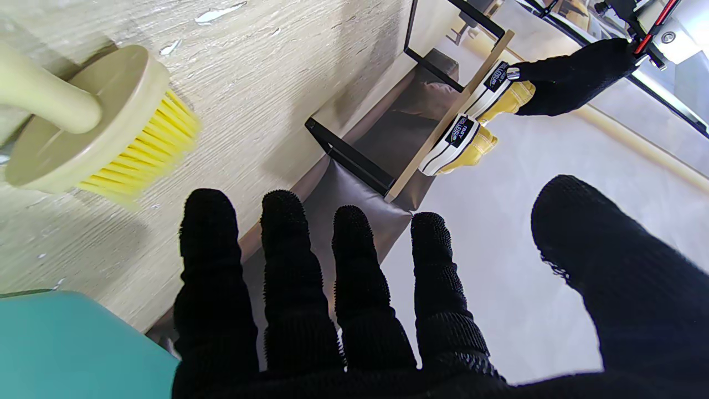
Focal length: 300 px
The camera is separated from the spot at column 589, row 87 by 13.7 in.
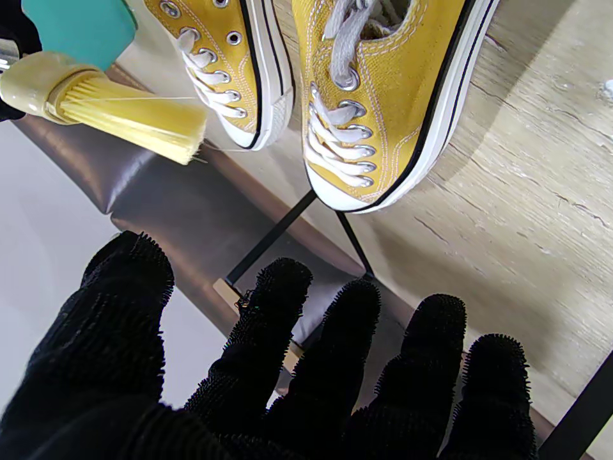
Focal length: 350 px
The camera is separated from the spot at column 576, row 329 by 10.4 in.
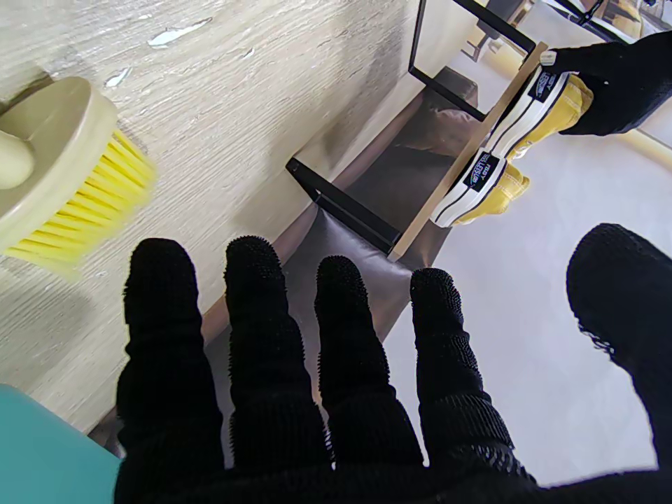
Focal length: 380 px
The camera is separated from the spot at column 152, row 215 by 11.1 in.
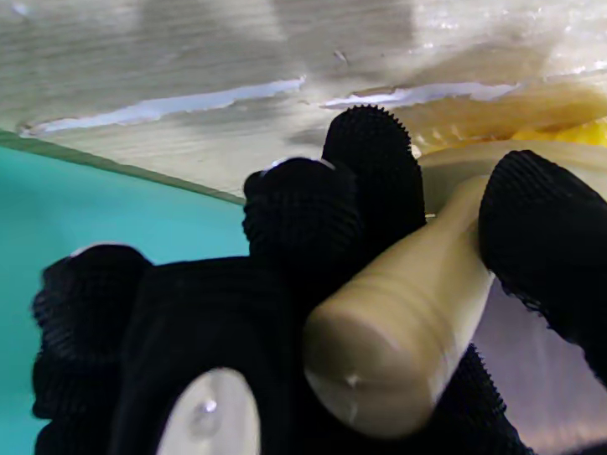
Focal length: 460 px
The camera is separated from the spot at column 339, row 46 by 3.8 in.
